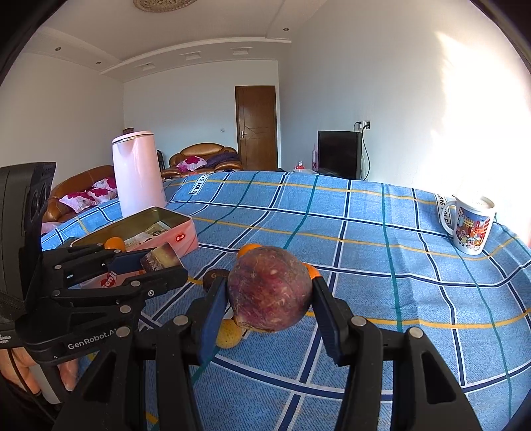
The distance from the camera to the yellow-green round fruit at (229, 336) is 15 cm.
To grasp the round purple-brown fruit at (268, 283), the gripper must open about 4 cm.
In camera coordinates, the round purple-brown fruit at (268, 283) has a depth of 10 cm.
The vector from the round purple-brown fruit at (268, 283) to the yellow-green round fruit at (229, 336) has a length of 9 cm.
